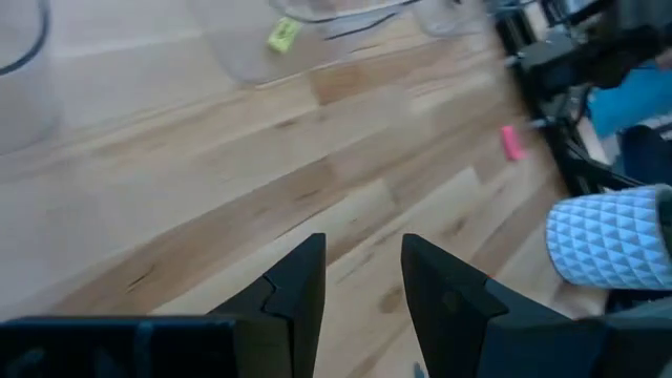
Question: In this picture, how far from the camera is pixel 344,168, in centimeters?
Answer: 33 cm.

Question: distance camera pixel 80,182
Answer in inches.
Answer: 9 in.

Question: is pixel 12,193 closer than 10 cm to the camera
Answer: Nope.

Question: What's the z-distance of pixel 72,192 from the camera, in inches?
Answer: 9 in.

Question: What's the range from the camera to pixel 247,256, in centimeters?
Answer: 27 cm.

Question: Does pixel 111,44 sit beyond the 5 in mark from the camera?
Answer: Yep.

